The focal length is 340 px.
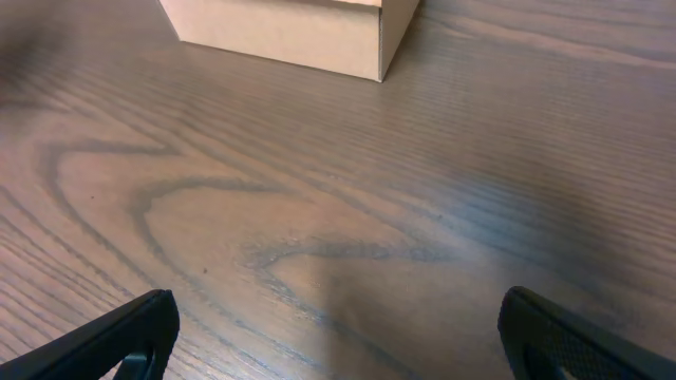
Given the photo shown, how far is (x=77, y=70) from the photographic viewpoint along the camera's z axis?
0.991 feet

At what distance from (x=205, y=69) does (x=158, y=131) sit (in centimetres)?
6.8

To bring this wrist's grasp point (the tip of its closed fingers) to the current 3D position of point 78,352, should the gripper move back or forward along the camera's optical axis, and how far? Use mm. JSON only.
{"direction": "back", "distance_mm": 31}

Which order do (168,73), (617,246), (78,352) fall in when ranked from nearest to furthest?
(78,352), (617,246), (168,73)

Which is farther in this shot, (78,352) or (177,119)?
(177,119)

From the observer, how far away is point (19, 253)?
0.216 meters

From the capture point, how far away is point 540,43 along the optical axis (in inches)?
10.16

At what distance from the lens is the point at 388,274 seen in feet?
0.608

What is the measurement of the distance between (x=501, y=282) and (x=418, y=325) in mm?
49

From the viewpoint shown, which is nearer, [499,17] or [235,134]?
[235,134]

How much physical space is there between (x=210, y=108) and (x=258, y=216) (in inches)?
4.12

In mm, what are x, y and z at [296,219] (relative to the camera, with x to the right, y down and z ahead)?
(-23, 18, 207)

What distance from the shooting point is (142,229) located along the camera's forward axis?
0.215 m

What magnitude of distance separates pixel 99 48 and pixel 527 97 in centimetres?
36.6

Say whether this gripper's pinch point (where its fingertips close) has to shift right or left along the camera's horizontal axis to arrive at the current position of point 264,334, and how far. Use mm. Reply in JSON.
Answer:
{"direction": "left", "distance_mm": 36}

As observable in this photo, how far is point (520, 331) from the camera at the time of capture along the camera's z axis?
0.082 metres

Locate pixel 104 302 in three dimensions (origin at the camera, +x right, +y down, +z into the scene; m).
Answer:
(-0.132, 0.065, 0.195)

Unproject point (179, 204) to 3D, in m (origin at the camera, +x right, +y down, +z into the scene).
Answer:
(-0.101, 0.010, 0.222)

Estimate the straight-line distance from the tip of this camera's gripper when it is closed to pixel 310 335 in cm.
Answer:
9.0

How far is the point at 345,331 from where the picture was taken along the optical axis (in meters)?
0.173

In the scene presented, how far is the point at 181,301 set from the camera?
0.190 m

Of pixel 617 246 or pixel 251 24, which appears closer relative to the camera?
pixel 617 246

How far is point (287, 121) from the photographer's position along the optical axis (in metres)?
0.246

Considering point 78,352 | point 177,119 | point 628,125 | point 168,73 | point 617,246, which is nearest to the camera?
point 78,352

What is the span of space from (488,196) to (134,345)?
0.186 meters

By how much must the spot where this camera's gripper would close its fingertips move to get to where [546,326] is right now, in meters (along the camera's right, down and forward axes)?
(0.045, -0.006, -0.023)

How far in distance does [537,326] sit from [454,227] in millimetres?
122
